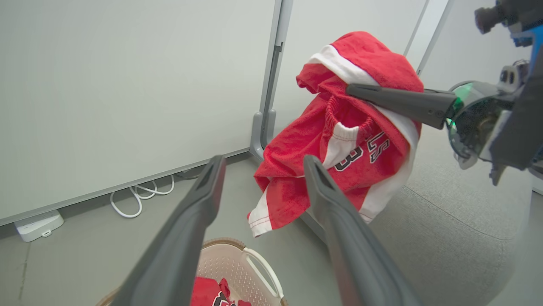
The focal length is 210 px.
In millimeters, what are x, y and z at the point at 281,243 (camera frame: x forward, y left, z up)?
(618, -34, -291)

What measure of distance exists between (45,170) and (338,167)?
66.0 cm

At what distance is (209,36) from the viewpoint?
22.13 inches

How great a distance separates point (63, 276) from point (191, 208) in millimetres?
647

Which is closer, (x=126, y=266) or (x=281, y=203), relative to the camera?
(x=281, y=203)

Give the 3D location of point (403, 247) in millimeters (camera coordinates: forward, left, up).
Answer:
(371, -245, -186)

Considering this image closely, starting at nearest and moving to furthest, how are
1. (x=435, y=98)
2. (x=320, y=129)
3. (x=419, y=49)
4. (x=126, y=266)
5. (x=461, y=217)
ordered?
(x=435, y=98) → (x=320, y=129) → (x=461, y=217) → (x=126, y=266) → (x=419, y=49)

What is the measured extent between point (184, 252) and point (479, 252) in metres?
0.446

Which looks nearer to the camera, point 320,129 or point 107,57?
point 320,129

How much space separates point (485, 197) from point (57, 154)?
0.902 m

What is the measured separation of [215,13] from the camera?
1.781ft

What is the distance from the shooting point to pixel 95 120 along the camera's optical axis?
0.490 metres

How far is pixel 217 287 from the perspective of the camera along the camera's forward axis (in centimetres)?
39.2

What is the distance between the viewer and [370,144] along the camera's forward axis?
6.86 inches

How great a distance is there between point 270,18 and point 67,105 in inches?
23.13

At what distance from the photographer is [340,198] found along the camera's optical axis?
70 mm

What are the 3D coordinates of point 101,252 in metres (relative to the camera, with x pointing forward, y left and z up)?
(0.509, 0.430, -0.272)

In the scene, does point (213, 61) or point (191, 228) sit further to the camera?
point (213, 61)

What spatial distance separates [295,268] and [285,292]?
0.230 feet

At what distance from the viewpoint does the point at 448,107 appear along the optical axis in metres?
0.133

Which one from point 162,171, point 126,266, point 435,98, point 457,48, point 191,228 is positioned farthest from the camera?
point 457,48

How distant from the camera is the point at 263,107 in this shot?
0.826 meters

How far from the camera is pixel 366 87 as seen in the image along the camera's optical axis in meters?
0.172
